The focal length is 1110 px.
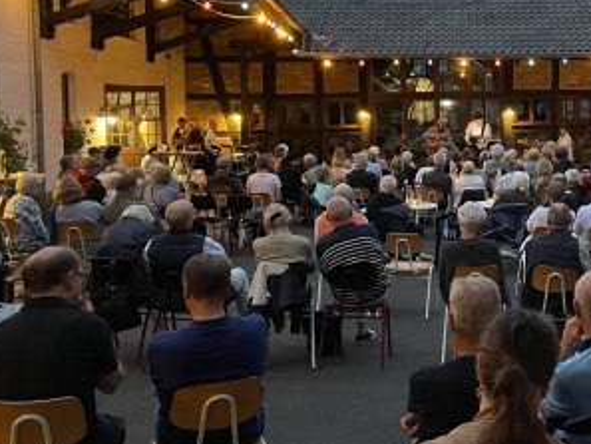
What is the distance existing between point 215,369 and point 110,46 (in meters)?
15.0

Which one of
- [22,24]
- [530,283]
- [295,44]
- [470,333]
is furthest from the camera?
[295,44]

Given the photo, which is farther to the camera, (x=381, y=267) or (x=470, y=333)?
(x=381, y=267)

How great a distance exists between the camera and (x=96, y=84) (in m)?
17.8

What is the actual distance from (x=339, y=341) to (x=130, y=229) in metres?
1.59

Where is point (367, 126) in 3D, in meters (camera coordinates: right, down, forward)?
(1.42, -1.91, 22.34)

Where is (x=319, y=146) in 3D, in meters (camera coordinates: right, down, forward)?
(0.49, -1.55, 23.05)

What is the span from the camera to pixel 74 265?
4.37m

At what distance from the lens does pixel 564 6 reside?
22.3 metres

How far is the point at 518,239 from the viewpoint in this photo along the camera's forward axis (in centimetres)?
975

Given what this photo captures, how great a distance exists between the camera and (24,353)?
157 inches

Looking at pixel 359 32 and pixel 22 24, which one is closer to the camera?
pixel 22 24

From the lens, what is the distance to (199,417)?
13.4ft

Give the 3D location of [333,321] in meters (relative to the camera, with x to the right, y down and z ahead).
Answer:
(0.25, 0.66, 7.45)

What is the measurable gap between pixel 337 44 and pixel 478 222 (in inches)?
583

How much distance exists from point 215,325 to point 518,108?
19020 mm

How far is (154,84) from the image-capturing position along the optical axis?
69.1 feet

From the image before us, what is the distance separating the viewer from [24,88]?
566 inches

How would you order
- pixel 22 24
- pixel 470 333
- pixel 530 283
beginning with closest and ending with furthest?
pixel 470 333 → pixel 530 283 → pixel 22 24

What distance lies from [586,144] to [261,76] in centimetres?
680

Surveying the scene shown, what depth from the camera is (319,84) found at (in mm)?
22901

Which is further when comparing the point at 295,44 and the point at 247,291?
the point at 295,44

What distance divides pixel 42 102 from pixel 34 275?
11.0 m
